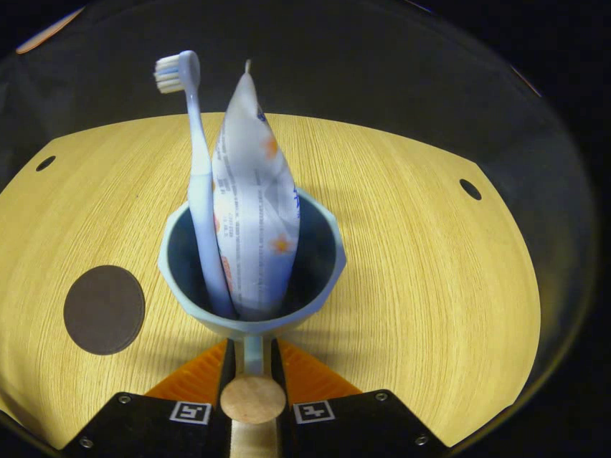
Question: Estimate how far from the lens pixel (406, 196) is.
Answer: 30.6 cm.

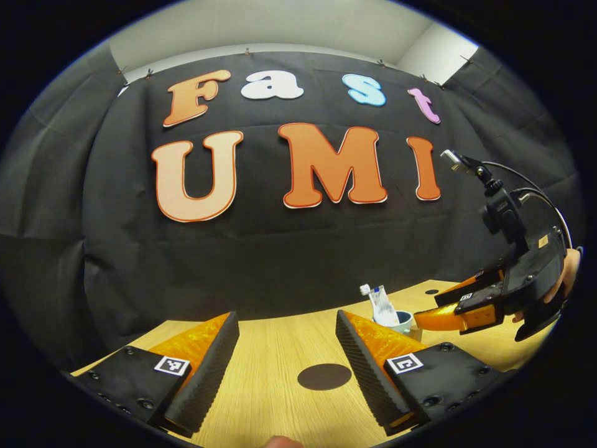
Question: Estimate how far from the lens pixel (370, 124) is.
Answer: 67.8 cm.

